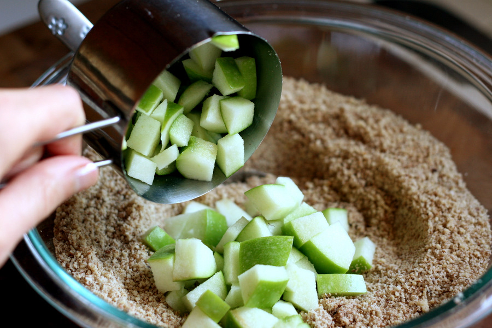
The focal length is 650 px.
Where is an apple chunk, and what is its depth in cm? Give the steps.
Position in the image: (330, 250)
Endpoints: (309, 258), (351, 241)
Apparent span = √((351 − 309)² + (258 − 241)²) = 45 px
Physical span ≈ 1.8 cm
Depth = focal length × physical span ÷ apparent span = 650 × 1.8 ÷ 45 = 26.0 cm
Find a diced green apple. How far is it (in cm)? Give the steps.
Position in the image: (197, 226)
Endpoints: (163, 225), (227, 227)
Apparent span = √((227 − 163)² + (227 − 225)²) = 64 px
Physical span ≈ 2.7 cm
Depth = focal length × physical span ÷ apparent span = 650 × 2.7 ÷ 64 = 27.4 cm
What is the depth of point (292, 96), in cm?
32.7
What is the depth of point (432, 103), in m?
0.315
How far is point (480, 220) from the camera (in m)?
0.270
